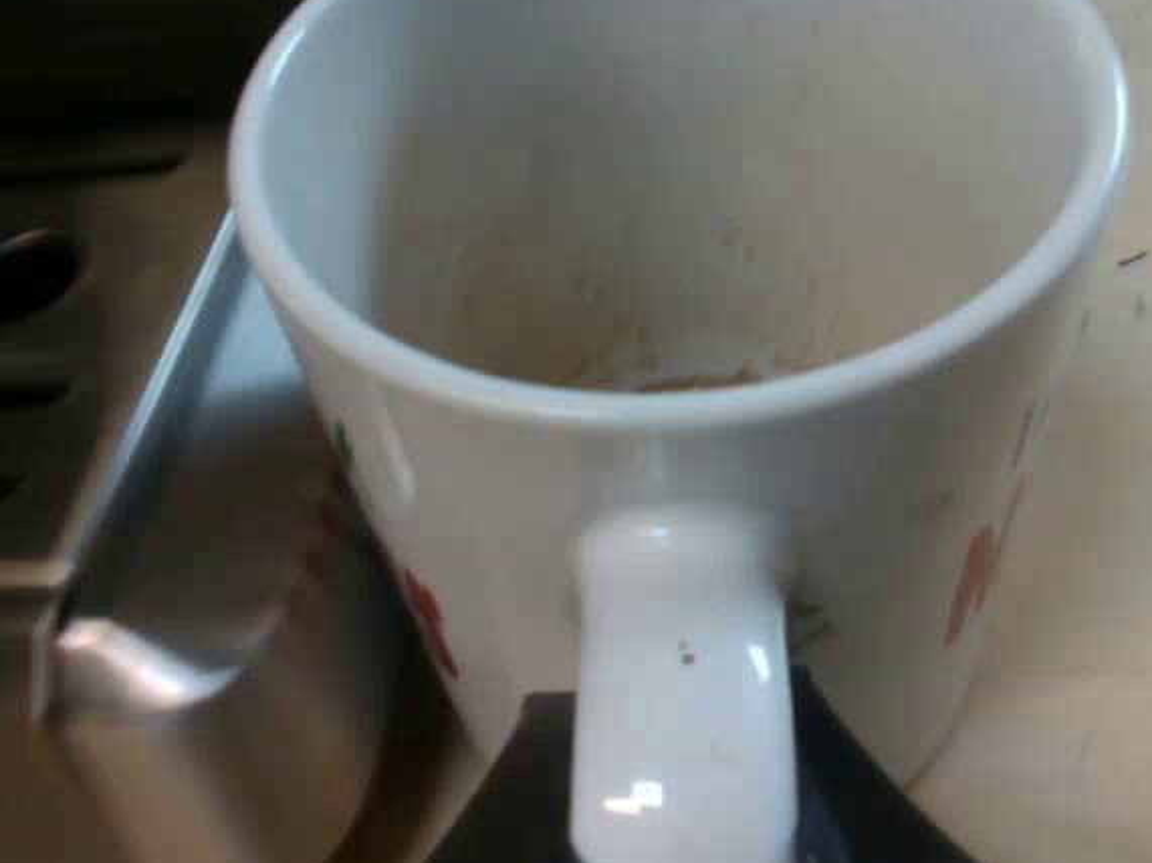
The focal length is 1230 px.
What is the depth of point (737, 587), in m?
0.10
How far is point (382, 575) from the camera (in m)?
0.17
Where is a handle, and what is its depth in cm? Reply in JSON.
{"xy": [676, 674], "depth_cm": 9.3}
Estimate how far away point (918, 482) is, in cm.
11.0
